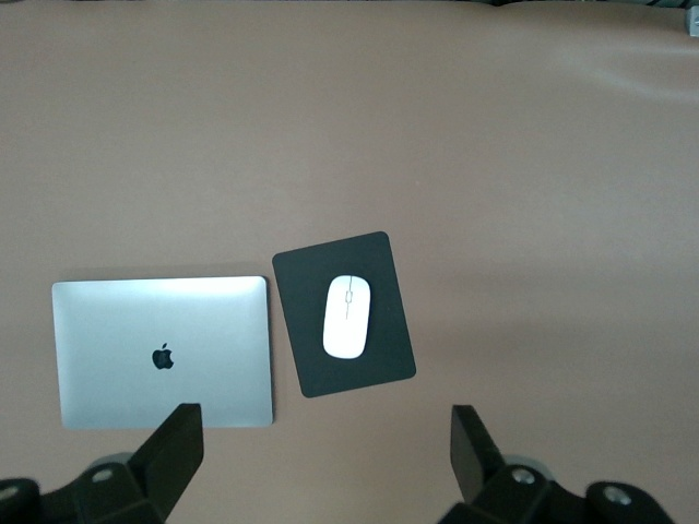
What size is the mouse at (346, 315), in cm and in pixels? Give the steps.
Real size ~ 11.4 cm
Edges: (342, 358), (351, 275)
Apparent size = sqrt((351 - 342)**2 + (358 - 275)**2) = 83 px
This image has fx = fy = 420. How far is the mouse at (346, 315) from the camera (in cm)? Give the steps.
Depth = focal length * real size / apparent size = 420 * 11.4 / 83 = 57.7 cm
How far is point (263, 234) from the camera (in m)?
0.585
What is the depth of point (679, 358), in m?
0.582
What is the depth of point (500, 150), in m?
0.573
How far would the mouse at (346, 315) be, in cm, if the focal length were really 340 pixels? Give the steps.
Depth = focal length * real size / apparent size = 340 * 11.4 / 83 = 46.7 cm
